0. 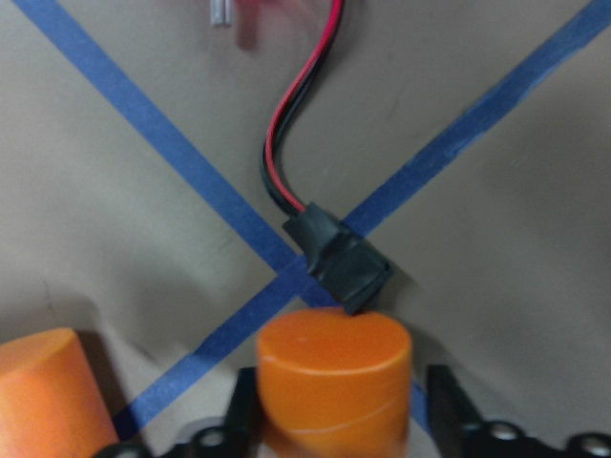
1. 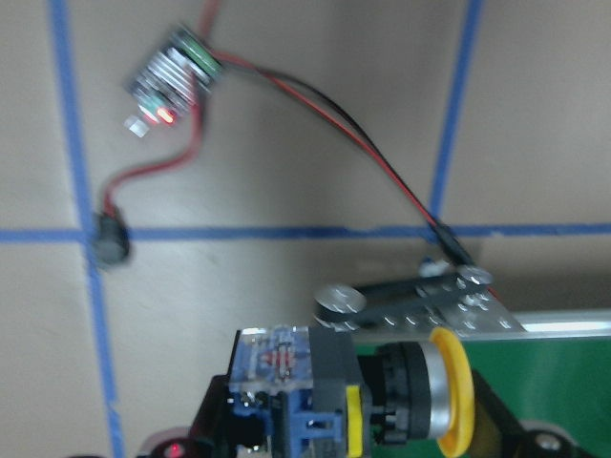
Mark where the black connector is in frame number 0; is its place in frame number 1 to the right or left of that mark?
Left.
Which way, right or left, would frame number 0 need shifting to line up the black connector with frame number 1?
Left.
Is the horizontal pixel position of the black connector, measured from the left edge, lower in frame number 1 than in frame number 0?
Yes.
